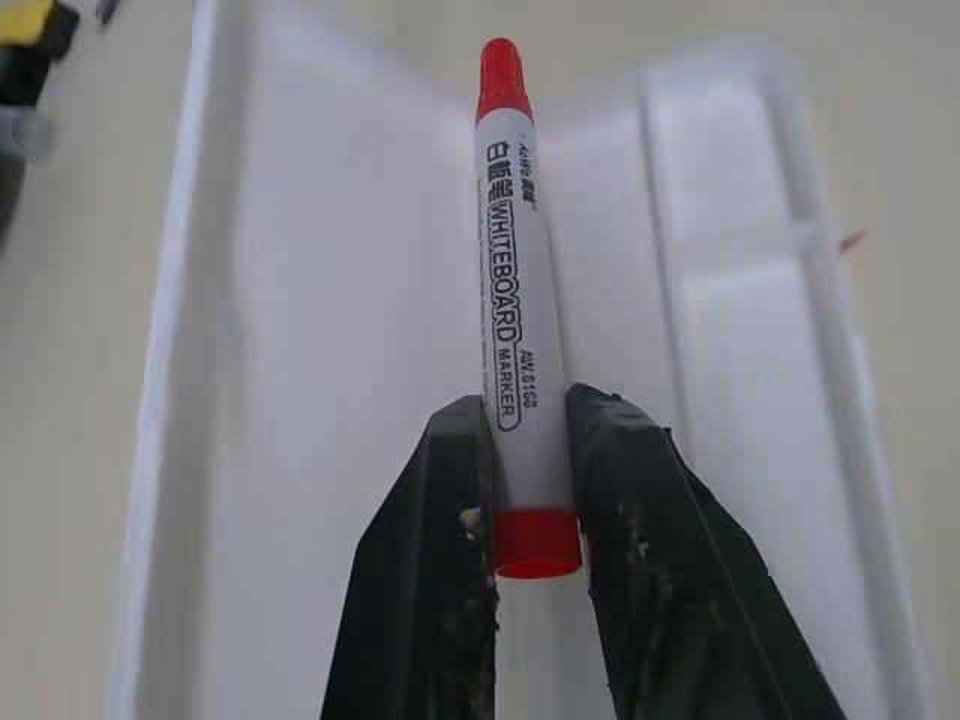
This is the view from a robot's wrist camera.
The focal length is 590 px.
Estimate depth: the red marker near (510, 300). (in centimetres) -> 10.2 cm or so.
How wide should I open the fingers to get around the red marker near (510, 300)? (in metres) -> That'd be about 0.013 m.
